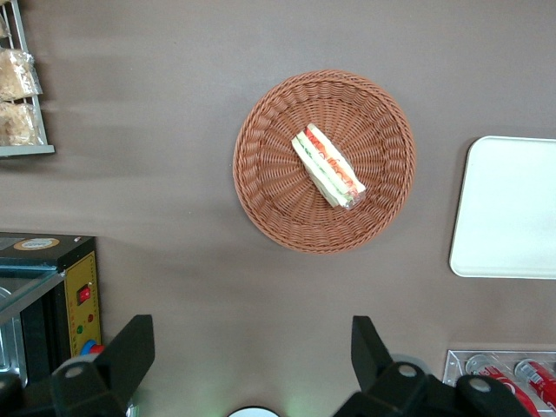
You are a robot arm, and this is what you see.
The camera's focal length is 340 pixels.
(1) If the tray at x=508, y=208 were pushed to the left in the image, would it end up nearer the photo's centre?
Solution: Yes
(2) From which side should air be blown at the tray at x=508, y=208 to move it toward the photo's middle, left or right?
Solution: Right
